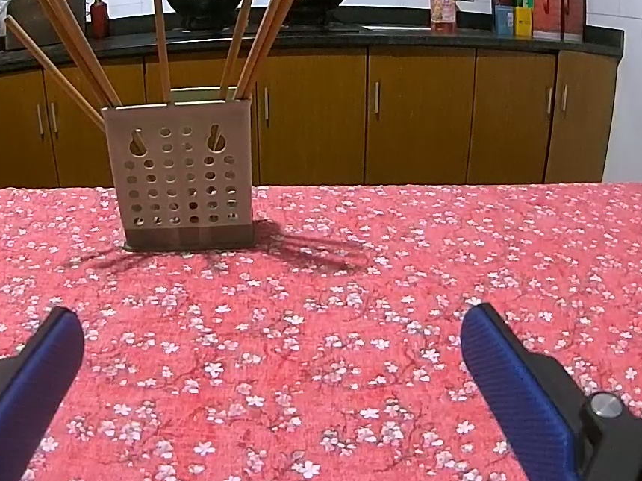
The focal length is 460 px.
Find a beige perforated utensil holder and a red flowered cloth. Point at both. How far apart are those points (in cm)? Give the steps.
Beige perforated utensil holder: at (182, 157), depth ~ 40.1 cm
Red flowered cloth: at (273, 467), depth ~ 21.0 cm
Difference across the image ~ 19.1 cm
Depth difference = 40.1 - 21.0 = 19.1 cm
Straight-line distance = sqrt(difference across the image**2 + depth difference**2) = sqrt(19.1**2 + 19.1**2) = 27.0 cm
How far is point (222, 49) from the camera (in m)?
1.467
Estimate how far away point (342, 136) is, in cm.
159.8
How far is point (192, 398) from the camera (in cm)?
25.7
